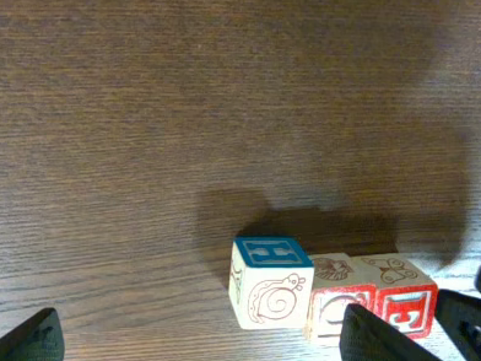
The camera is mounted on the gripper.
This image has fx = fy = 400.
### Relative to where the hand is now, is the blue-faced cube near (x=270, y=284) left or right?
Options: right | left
right

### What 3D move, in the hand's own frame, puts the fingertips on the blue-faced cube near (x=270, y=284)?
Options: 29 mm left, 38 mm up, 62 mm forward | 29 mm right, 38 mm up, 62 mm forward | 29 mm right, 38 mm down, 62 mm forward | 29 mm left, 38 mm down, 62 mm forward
29 mm right, 38 mm down, 62 mm forward

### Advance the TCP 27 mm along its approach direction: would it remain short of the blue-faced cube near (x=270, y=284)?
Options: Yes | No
Yes

